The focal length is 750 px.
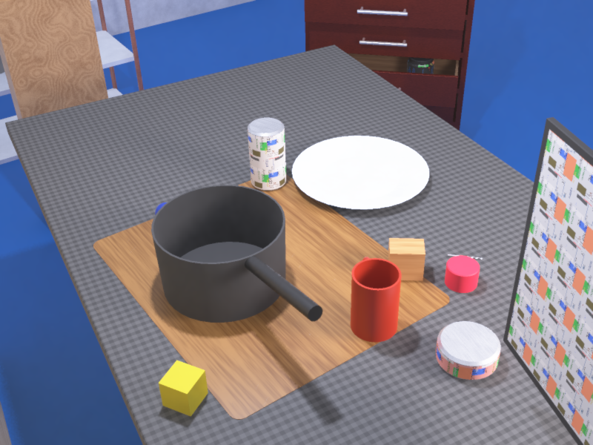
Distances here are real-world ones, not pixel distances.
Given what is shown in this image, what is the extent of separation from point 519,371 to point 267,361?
1.135 feet

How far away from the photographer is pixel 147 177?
144.2cm

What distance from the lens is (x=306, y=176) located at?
4.617 feet

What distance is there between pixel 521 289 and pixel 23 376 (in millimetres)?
1443

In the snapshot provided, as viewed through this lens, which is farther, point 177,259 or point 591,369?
point 177,259

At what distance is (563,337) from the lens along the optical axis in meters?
0.808

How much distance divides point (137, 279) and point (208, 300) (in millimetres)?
170

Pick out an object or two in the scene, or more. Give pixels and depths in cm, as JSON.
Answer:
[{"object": "block", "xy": [408, 257], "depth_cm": 115.4}, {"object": "plate", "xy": [360, 172], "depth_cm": 143.2}, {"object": "pot", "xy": [224, 238], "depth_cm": 126.0}, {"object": "can", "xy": [267, 153], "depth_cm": 134.2}]

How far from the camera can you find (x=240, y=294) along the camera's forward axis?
1.087m

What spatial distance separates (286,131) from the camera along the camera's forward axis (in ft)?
5.165

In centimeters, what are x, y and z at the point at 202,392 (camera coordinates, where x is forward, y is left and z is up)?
(99.0, 12.4, -22.4)

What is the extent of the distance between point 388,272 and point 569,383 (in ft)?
1.062

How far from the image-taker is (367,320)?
1.052 meters

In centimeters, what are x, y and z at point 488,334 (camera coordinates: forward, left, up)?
(103.3, -26.4, -15.5)

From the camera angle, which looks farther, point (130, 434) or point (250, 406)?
point (130, 434)

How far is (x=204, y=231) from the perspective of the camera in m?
1.242

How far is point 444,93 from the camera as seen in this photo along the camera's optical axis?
241.5 centimetres

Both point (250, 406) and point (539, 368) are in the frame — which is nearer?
point (539, 368)
